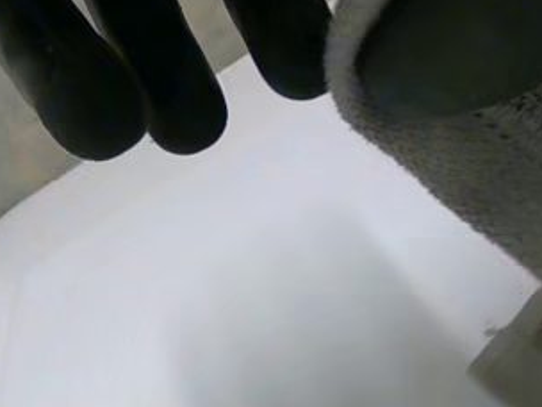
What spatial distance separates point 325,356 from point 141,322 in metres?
0.124

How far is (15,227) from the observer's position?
0.579m

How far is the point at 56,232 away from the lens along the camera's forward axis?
1.688 ft

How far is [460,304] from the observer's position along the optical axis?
0.760ft

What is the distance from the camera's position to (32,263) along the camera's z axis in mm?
492

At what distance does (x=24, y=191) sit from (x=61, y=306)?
0.824ft

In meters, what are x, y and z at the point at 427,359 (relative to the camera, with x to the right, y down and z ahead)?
(0.049, 0.049, 0.222)

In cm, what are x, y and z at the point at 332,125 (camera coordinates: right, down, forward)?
(3.5, -4.5, 39.8)

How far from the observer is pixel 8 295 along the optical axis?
18.62 inches

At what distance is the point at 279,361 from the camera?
264 millimetres

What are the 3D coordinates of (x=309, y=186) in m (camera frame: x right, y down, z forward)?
(0.020, -0.009, 0.356)

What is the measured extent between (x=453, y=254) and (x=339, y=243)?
59mm

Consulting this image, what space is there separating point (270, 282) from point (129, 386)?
0.075 metres

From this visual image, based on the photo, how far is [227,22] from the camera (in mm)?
612

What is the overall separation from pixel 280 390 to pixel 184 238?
0.152 metres

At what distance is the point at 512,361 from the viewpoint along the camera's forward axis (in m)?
0.202

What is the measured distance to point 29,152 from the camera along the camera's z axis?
2.038 feet
